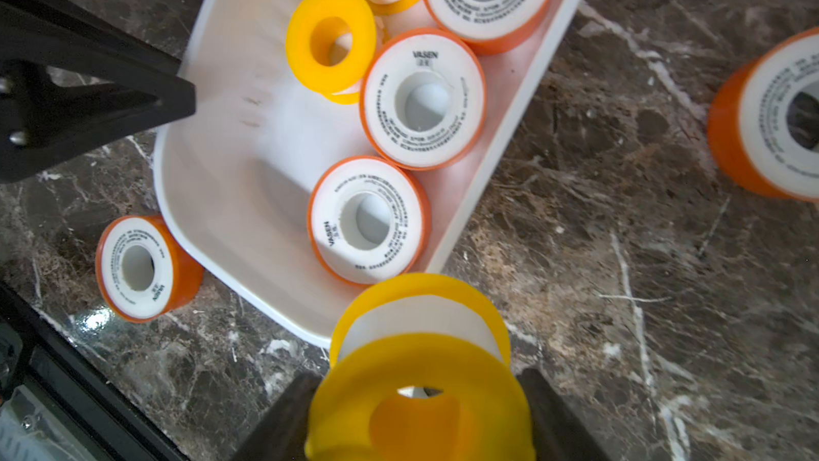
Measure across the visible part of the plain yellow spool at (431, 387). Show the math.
Physical span ≈ 4.8 cm
Endpoints: (319, 387), (520, 387)
Span in pixels = 520 − 319 = 201 px
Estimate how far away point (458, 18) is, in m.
0.18
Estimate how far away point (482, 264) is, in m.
0.21
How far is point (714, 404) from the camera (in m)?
0.18
